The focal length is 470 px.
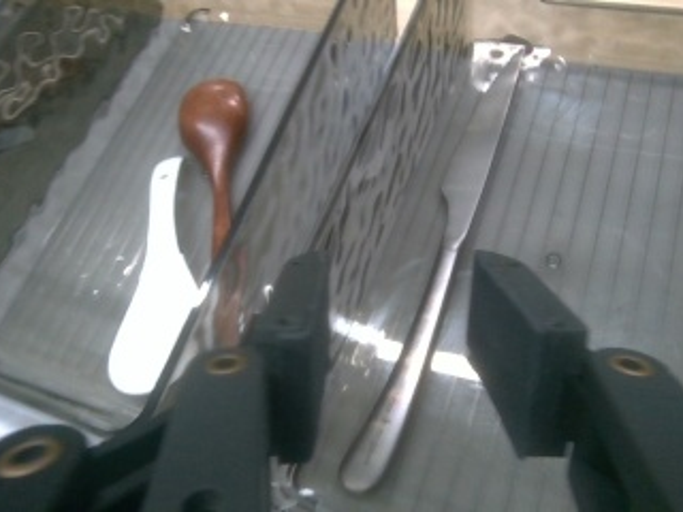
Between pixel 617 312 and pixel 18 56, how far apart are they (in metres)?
0.306

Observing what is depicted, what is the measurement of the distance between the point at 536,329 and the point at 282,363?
0.131 ft

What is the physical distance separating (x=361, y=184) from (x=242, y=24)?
206 mm

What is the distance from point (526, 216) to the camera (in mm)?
212

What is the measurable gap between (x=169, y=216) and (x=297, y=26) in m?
0.154

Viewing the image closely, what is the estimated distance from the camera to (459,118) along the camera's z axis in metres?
0.243

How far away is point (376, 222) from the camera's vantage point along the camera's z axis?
7.48 inches

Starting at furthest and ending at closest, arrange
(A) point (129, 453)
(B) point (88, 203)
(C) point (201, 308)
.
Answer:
(B) point (88, 203), (C) point (201, 308), (A) point (129, 453)

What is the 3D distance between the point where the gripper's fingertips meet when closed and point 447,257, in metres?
0.103

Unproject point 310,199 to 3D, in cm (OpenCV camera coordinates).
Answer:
(-1.3, -2.5, 20.2)

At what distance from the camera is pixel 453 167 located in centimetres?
22.8

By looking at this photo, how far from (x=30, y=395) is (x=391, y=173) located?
197 millimetres

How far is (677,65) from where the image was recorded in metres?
0.226

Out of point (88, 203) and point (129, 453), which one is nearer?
point (129, 453)

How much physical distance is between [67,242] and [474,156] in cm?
22.2

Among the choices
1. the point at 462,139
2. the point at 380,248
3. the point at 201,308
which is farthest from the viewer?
the point at 462,139

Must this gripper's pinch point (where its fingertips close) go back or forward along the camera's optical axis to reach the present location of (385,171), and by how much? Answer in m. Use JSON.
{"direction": "forward", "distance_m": 0.073}

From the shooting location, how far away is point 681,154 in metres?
0.210

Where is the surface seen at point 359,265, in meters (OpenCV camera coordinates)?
(0.007, 0.004, 0.184)

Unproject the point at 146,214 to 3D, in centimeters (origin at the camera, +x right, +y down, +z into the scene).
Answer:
(-10.6, -2.3, 25.5)

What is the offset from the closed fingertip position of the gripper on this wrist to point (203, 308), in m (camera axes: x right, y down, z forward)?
(-0.054, 0.009, 0.030)

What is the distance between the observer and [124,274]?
24.2 centimetres

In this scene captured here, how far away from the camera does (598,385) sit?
6.4 centimetres

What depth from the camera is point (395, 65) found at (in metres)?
0.172

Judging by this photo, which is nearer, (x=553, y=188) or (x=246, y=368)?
(x=246, y=368)

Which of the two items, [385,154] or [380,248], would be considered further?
[380,248]

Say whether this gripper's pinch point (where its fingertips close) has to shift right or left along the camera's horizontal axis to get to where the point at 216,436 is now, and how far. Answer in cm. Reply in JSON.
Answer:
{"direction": "left", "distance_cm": 2.8}
